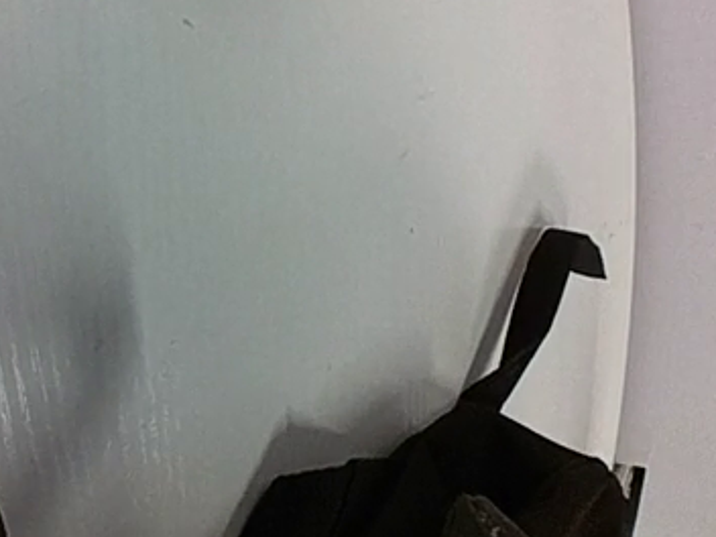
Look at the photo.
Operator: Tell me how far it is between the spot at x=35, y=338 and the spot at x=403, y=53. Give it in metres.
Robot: 0.142m
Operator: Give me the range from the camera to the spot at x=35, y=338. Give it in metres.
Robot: 0.104m
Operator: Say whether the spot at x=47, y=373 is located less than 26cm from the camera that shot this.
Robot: yes
